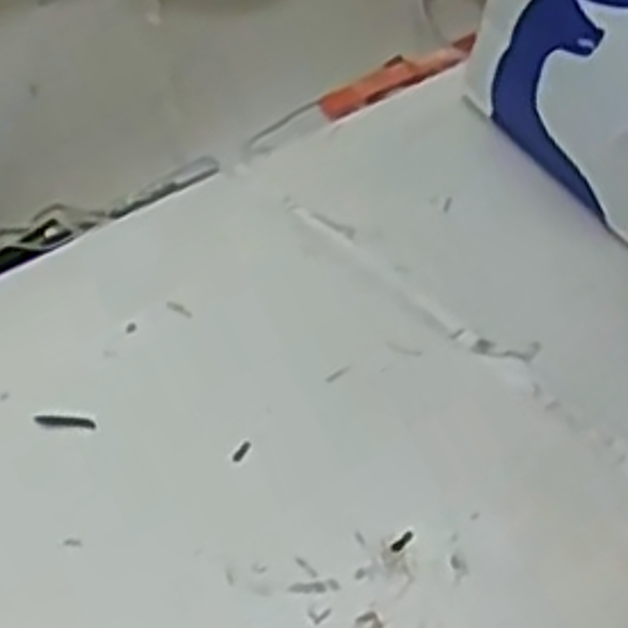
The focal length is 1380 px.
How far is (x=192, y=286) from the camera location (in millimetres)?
769

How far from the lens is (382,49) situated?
40.09 inches

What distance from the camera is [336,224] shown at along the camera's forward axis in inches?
32.23

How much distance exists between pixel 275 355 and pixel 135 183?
0.221 meters

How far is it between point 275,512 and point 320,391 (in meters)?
0.088

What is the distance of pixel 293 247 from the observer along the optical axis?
2.622 feet

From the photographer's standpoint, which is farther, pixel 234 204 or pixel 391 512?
pixel 234 204

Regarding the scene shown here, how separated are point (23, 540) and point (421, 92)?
44.5cm

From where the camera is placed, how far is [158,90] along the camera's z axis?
910 millimetres

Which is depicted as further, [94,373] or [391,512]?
[94,373]

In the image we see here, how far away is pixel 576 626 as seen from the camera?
0.593 meters

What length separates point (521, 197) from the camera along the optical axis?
33.04 inches

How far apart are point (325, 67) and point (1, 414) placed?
1.334ft

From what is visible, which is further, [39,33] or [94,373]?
[39,33]

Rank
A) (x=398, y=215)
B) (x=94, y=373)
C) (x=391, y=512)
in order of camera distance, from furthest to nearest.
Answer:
(x=398, y=215) > (x=94, y=373) > (x=391, y=512)

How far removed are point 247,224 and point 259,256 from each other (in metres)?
0.031

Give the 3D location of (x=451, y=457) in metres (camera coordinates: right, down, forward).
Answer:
(0.066, 0.069, 0.662)

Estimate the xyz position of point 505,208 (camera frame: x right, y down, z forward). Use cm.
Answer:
(11.6, -6.3, 82.8)

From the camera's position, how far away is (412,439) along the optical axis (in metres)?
0.672

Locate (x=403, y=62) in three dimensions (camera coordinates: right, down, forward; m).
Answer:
(0.066, -0.185, 1.024)

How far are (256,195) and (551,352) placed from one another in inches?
8.47

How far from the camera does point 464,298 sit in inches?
29.94

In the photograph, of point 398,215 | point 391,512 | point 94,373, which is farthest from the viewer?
point 398,215
